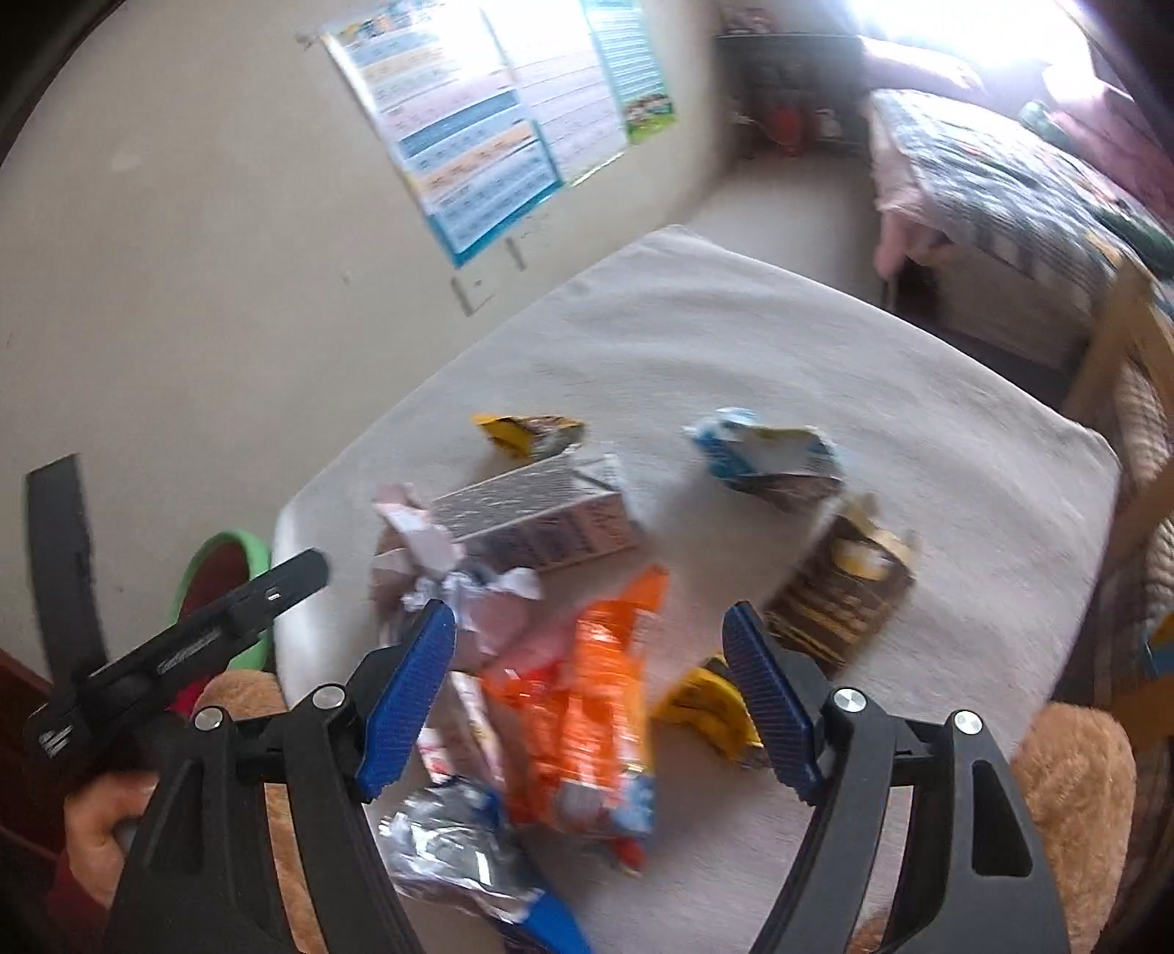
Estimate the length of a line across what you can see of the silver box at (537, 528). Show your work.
Real size ≈ 6.1 cm
Edge pixels: (517, 469), (553, 571)
Size in the image = sqrt((553 - 517)^2 + (571 - 469)^2) = 108 px
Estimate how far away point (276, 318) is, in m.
0.502
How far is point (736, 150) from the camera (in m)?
1.639
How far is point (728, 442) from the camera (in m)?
0.235
